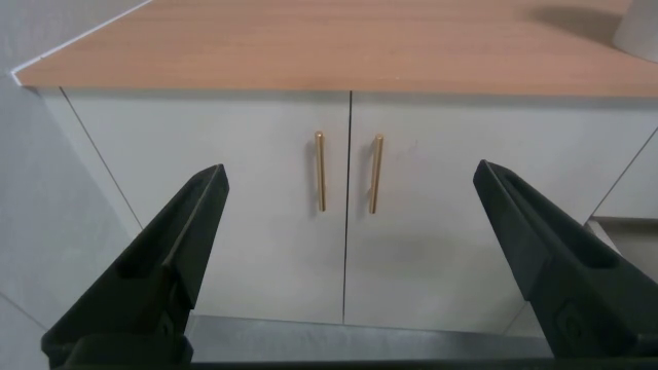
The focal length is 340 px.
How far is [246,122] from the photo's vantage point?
0.44m

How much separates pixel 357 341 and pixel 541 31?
0.85 meters

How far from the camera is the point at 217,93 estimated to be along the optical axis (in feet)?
1.35

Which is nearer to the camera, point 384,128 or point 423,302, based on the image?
point 384,128

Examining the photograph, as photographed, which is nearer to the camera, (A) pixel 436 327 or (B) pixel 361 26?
(B) pixel 361 26

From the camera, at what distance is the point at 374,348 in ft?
3.08

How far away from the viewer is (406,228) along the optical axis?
0.58 m

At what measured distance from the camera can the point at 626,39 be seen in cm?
43.9

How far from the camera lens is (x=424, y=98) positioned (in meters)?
0.41

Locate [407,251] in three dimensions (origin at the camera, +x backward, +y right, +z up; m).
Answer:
(-0.627, 0.151, -0.117)

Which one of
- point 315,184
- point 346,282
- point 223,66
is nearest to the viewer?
point 223,66

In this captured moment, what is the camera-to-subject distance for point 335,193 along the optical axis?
0.53 metres

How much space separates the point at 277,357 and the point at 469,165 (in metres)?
0.75

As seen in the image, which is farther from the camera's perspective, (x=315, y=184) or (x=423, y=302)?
(x=423, y=302)

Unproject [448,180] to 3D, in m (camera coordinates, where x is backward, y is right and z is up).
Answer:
(-0.499, 0.182, 0.013)

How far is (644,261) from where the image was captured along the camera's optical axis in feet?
2.05

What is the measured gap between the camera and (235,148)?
47.1cm

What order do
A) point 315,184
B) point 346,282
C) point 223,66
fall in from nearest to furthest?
point 223,66 < point 315,184 < point 346,282

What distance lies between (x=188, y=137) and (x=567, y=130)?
50.4 cm

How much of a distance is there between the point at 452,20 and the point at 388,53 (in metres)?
0.23

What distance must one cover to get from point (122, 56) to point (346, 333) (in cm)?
85.8

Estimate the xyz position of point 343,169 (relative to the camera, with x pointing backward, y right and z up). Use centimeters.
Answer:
(-49.3, 2.5, 2.9)

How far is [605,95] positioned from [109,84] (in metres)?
0.59
